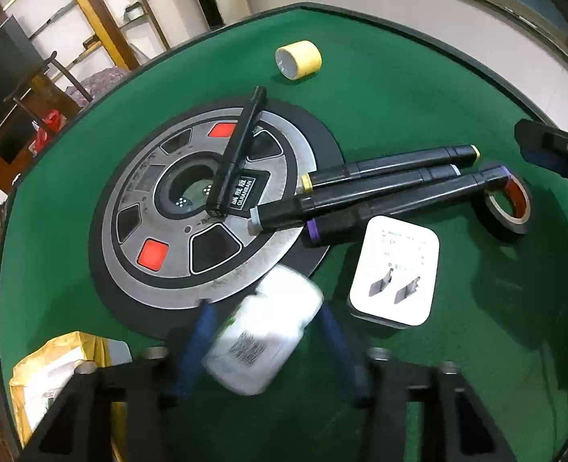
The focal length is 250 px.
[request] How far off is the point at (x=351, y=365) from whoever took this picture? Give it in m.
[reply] Around 0.072 metres
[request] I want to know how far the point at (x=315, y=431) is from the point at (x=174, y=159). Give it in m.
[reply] Around 0.229 metres
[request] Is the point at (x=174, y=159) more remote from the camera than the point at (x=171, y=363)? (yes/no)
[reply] Yes
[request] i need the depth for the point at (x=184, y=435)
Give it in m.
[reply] Around 0.100 metres
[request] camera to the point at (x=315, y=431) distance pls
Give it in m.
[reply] Around 0.097 metres
